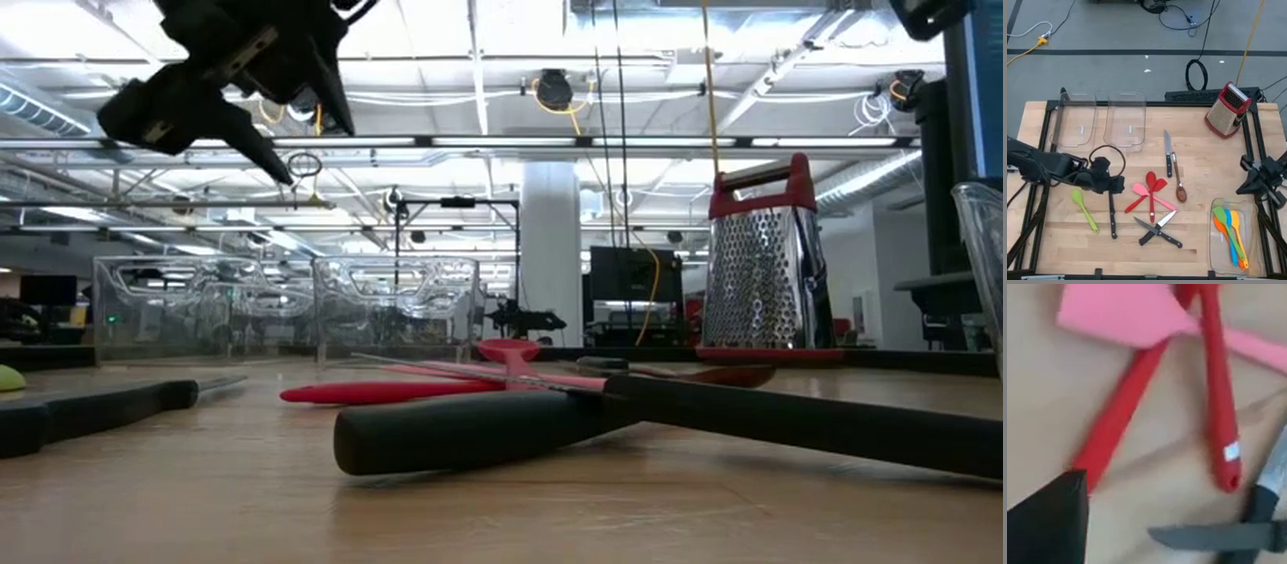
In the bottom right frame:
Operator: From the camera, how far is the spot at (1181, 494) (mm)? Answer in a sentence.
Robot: Relative to the camera, the spot at (1181, 494) sits at a depth of 291 mm.
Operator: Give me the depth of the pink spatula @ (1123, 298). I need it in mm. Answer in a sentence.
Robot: The estimated depth of the pink spatula @ (1123, 298) from the camera is 233 mm.
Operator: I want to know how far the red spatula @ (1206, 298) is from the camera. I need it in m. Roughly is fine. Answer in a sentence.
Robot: The z-distance from the camera to the red spatula @ (1206, 298) is 0.25 m.
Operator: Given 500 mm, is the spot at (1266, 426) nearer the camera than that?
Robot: Yes.
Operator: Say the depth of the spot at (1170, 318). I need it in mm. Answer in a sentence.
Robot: The spot at (1170, 318) sits 249 mm from the camera.
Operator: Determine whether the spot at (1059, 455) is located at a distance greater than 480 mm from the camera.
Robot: No.
